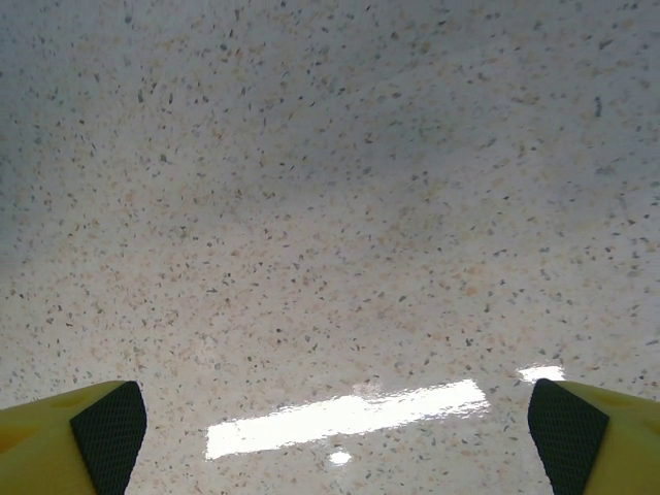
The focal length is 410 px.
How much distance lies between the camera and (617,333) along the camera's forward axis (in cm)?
16.7

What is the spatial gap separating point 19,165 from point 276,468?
206 mm

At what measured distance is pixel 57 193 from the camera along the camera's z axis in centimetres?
20.8

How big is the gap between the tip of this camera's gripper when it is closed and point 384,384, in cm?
10.0

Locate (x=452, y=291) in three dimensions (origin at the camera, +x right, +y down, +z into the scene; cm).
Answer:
(5.3, 1.7, 17.8)

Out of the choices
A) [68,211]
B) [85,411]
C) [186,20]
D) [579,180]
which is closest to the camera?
[85,411]

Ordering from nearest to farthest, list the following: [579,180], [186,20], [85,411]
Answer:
[85,411] → [579,180] → [186,20]

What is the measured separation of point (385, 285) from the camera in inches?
7.18

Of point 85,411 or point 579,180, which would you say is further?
point 579,180

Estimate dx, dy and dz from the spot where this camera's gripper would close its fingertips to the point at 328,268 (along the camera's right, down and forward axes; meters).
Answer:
(-0.003, -0.027, 0.093)

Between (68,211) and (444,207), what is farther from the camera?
(68,211)

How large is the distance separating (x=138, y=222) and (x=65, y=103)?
0.07m

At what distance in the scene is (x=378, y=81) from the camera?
174 mm

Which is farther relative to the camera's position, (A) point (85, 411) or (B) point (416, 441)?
(B) point (416, 441)

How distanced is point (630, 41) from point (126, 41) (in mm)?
220

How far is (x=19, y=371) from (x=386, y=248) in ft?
0.70

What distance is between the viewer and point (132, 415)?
3.50 inches

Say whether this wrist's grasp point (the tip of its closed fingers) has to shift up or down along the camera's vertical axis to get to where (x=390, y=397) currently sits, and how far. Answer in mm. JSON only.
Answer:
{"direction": "down", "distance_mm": 33}

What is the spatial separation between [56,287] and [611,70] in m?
0.28

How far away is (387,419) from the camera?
188mm

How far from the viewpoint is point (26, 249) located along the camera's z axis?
21.4cm

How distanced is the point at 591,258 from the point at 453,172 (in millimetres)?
67

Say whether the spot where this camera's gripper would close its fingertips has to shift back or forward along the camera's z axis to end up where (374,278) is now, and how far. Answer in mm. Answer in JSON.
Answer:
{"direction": "forward", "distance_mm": 90}

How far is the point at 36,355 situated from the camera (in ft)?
0.72

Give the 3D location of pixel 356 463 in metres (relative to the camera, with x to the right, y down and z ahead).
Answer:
(0.012, 0.102, 0.193)

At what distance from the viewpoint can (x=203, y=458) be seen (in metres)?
0.21

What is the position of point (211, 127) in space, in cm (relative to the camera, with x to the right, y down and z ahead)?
(-5.6, -5.9, 19.0)
